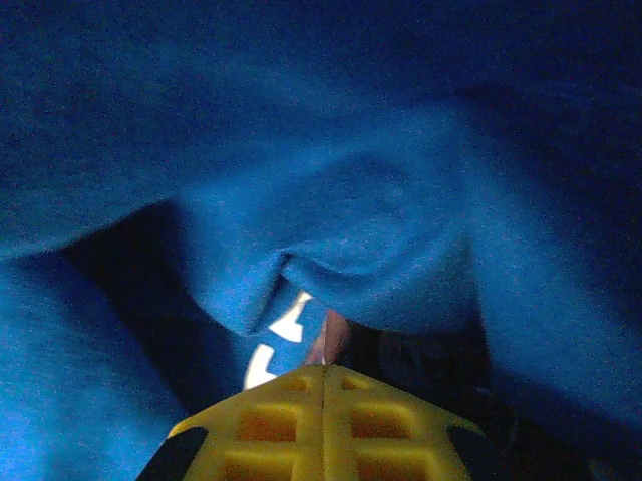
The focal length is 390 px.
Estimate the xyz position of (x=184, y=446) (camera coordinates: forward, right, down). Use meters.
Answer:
(0.059, -0.021, 0.032)

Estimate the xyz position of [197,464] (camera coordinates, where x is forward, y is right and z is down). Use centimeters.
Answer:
(5.5, -1.8, 3.2)

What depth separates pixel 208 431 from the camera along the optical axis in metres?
0.06

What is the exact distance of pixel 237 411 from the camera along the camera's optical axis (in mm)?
69

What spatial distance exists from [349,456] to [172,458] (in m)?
0.03

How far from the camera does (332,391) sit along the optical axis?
76 millimetres

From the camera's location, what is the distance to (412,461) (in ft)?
0.19

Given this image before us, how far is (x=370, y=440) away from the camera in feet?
0.20

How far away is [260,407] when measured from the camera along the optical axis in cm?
7.1

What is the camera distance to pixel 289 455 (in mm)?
57

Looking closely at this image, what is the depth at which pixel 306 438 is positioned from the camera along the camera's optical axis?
0.201ft

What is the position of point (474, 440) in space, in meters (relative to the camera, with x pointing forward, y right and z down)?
(0.060, 0.023, 0.031)

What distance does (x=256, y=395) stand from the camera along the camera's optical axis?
75mm
